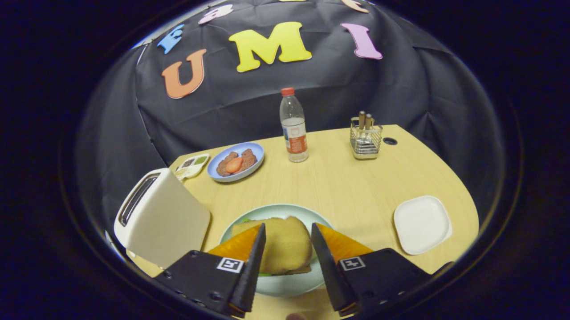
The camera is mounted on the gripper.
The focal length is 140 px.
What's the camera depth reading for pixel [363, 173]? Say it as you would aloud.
Thirty-four centimetres
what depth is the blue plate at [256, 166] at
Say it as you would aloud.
Forty-two centimetres
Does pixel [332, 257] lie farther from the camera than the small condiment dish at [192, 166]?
No
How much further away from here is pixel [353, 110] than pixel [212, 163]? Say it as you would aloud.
Seventeen centimetres
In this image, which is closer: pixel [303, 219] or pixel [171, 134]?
Pixel [303, 219]
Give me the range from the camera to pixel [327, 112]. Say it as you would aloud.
Sixty-six centimetres
